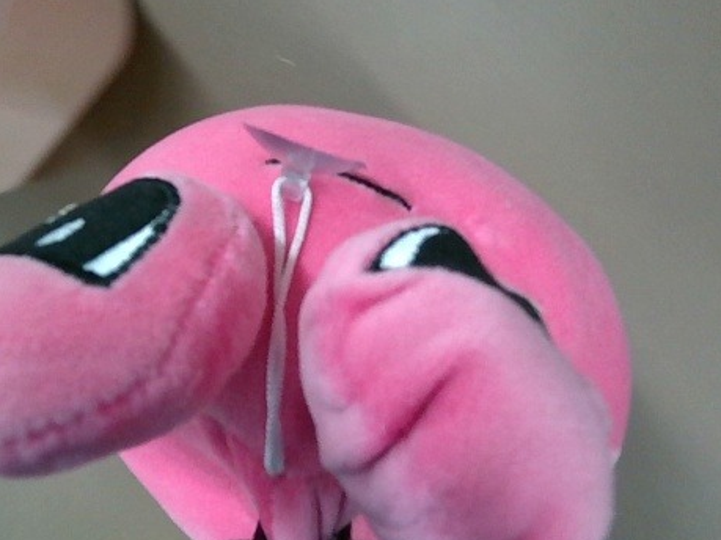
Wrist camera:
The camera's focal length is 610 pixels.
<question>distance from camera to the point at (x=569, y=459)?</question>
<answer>Depth: 2.9 inches.</answer>
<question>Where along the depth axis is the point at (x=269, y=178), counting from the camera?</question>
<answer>4.8 inches or so.</answer>
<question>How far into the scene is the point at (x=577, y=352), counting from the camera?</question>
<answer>It's about 5.1 inches away.</answer>
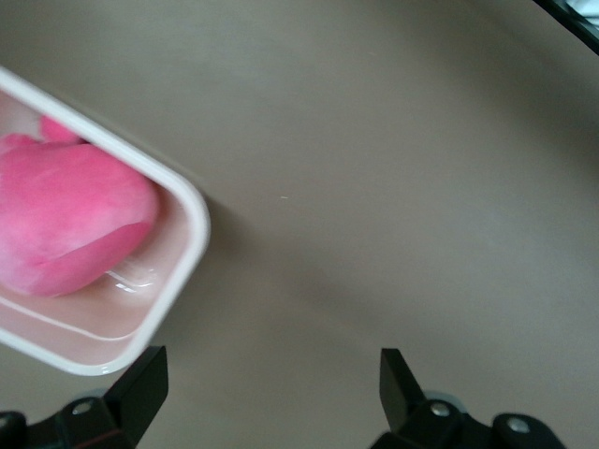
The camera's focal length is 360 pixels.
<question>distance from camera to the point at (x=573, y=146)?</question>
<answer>Depth: 20.0 inches.</answer>
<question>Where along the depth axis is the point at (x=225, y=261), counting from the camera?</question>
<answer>19.9 inches or so.</answer>
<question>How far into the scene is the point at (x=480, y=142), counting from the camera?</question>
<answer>It's about 19.6 inches away.</answer>
